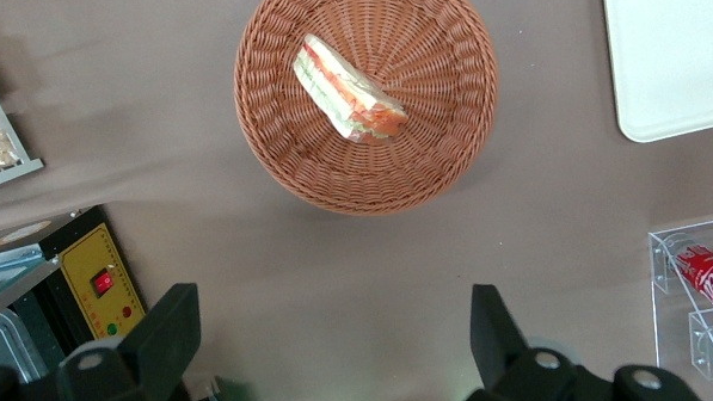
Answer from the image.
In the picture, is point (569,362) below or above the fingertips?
Below.
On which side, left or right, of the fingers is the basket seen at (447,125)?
Right.
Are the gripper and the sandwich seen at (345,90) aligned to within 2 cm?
Nope.
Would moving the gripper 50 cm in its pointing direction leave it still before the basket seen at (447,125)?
Nope.
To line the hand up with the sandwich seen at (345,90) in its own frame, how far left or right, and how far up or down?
14 mm left, 55 mm up.
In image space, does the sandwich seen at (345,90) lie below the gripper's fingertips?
Nope.
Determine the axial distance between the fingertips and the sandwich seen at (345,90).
313 mm.
